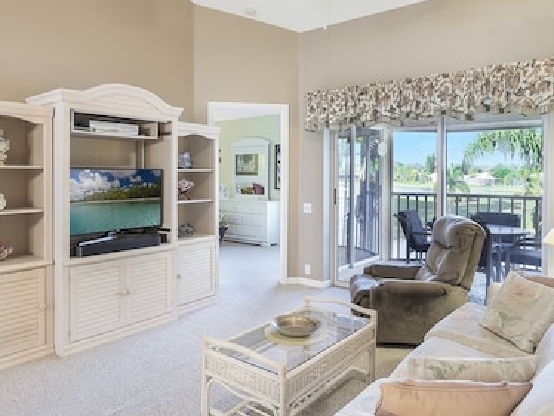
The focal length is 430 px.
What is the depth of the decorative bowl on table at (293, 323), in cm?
246.9
